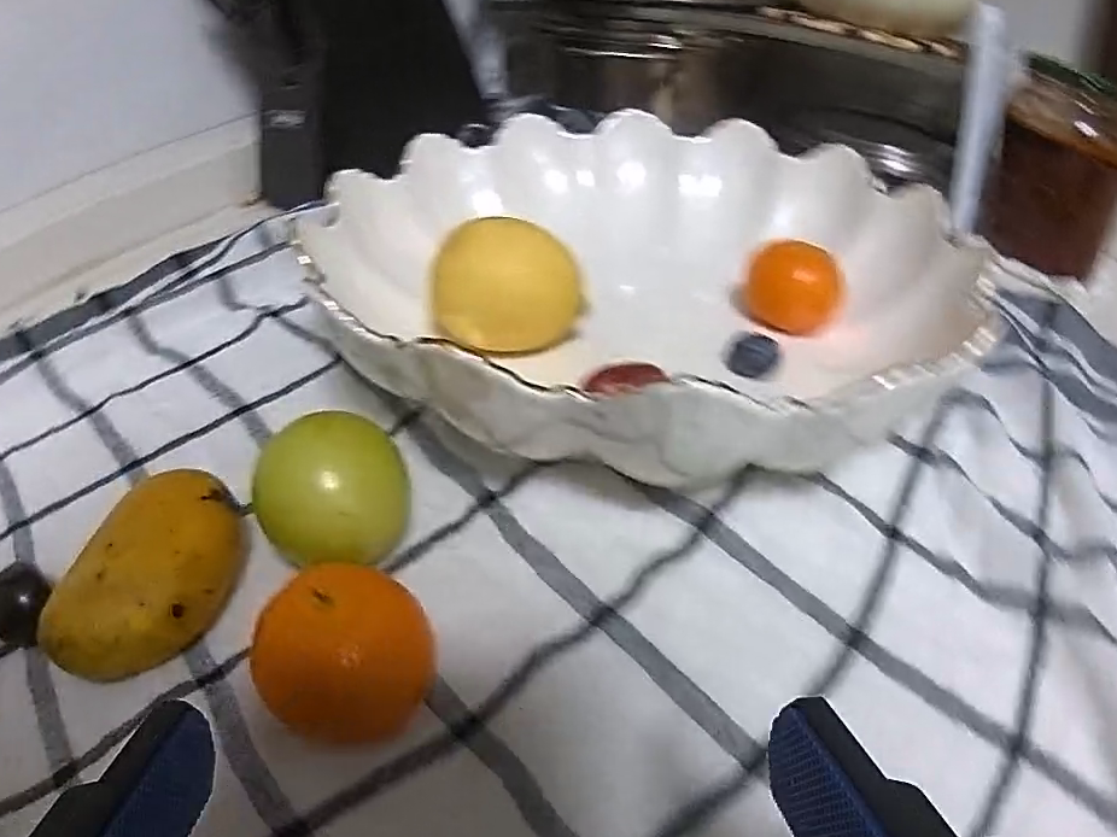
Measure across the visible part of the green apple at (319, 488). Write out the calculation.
Actual span ≈ 4.8 cm
Endpoints: (250, 491), (412, 485)
Span in pixels = √((412 - 250)² + (491 - 485)²) = 162 px
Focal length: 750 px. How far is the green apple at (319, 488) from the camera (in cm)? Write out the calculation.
Depth = focal length × actual span / span in pixels = 750 × 4.8 / 162 = 22.2 cm
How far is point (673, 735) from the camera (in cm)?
18.2
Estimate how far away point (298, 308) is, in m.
0.366
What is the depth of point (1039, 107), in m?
0.322
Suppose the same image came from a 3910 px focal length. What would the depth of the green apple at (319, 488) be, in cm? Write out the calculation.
Depth = focal length × actual span / span in pixels = 3910 × 4.8 / 162 = 115.9 cm
